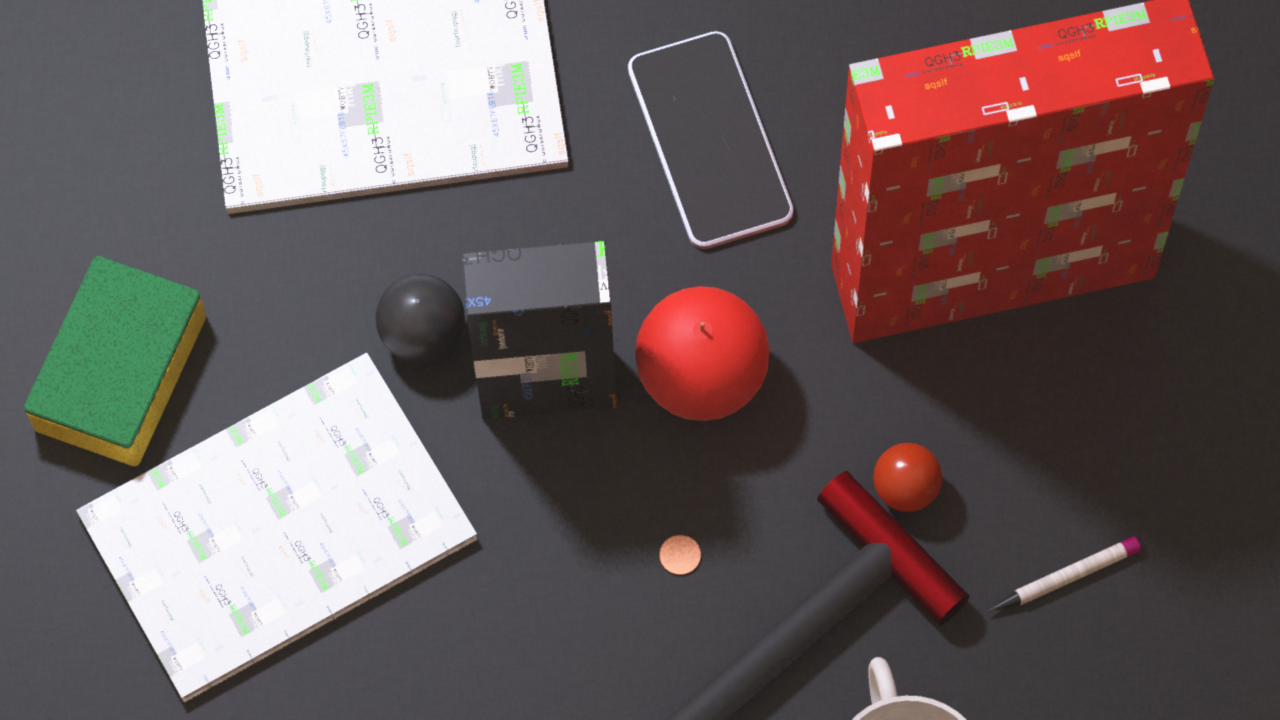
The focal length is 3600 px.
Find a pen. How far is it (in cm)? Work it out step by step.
Location: (1070, 573)
Endpoints: (987, 611), (1139, 542)
Span in the image = √((1139 − 987)² + (611 − 542)²) = 167 px
True span ≈ 10.5 cm
Depth = focal length × true span / span in the image = 3600 × 10.5 / 167 = 226.3 cm
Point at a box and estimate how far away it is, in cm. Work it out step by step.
Location: (1015, 166)
Endpoints: (837, 206), (1198, 130)
Span in the image = √((1198 − 837)² + (206 − 130)²) = 369 px
True span ≈ 22.7 cm
Depth = focal length × true span / span in the image = 3600 × 22.7 / 369 = 221.5 cm
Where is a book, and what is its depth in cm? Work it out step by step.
Location: (378, 96)
Endpoints: (215, 107), (553, 69)
Span in the image = √((553 − 215)² + (107 − 69)²) = 340 px
True span ≈ 22.3 cm
Depth = focal length × true span / span in the image = 3600 × 22.3 / 340 = 236.1 cm
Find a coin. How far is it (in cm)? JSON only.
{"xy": [680, 555], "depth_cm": 224.6}
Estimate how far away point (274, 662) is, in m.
2.226
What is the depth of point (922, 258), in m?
2.196
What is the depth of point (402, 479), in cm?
225.8
